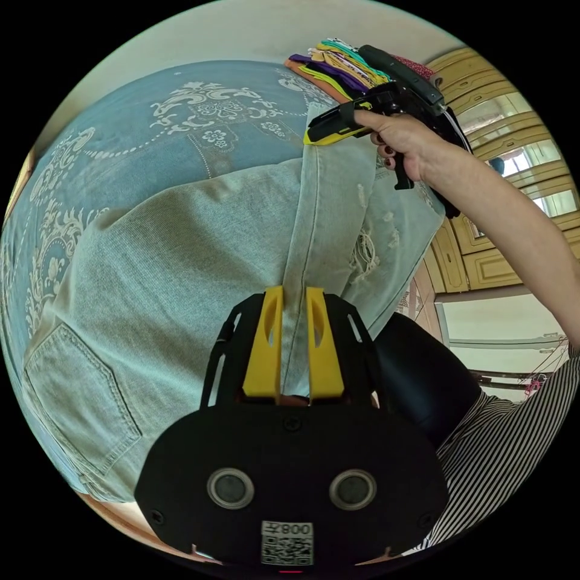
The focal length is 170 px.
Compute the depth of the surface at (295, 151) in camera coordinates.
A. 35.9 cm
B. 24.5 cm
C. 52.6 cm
B
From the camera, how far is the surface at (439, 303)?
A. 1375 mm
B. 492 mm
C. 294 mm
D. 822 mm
A
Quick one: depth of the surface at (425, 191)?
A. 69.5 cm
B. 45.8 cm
B
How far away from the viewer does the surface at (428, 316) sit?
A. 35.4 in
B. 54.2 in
B
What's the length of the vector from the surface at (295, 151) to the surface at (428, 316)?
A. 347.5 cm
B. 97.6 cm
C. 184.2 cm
C
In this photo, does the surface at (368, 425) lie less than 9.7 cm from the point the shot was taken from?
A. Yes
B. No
A
